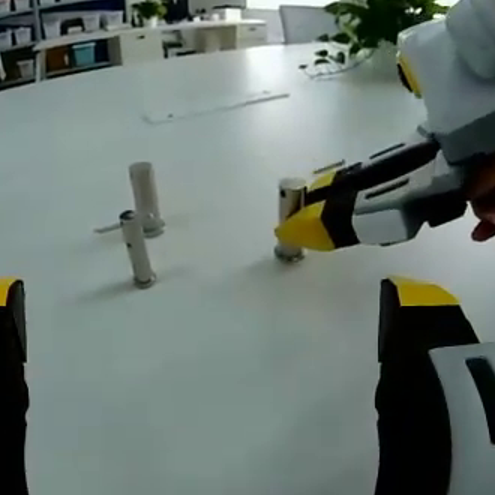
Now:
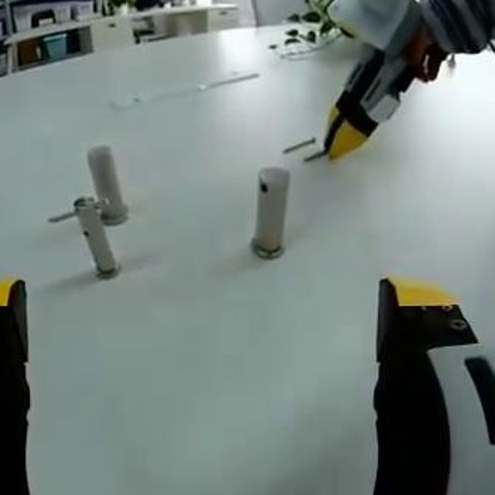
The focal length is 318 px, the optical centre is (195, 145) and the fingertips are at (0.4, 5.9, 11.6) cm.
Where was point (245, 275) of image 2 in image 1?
[268, 286]
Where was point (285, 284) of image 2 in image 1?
[305, 296]
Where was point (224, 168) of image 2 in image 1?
[254, 185]
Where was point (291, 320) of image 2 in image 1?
[309, 327]
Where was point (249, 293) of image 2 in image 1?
[271, 304]
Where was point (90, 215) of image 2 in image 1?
[134, 228]
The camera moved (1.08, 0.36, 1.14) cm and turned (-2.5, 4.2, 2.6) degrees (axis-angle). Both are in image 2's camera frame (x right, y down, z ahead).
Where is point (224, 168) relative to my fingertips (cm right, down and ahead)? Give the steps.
Same point in image 1: (254, 185)
Lens distortion: small
With the camera's turn undone = (254, 185) rotated by (2.5, -4.2, -2.6) degrees = (231, 168)
Parallax in x = 231 - 224 = 7 px, too small to triangulate
Depth by eye ≈ 32.3 cm
Right of the camera = (x - centre x) × depth / focal length = (224 - 195) × 32.3 / 318 = 2.9 cm
Down from the camera = (y - centre y) × depth / focal length = (168 - 145) × 32.3 / 318 = 2.3 cm
From the fingertips = (right, down, depth) - fingertips = (2.9, 2.3, 32.3) - (0.4, 5.9, 11.6) = (2.5, -3.6, 20.7) cm
Between the fingers? no
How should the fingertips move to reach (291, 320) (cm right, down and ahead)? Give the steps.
Same point in image 1: (309, 327)
Lens distortion: too large to triangulate
Depth by eye ≈ 16.4 cm
Right of the camera ≈ 5.8 cm
Down from the camera ≈ 10.5 cm
From the fingertips = (right, down, depth) - fingertips = (5.8, 10.5, 16.4) - (0.4, 5.9, 11.6) = (5.4, 4.6, 4.8) cm
Between the fingers? no
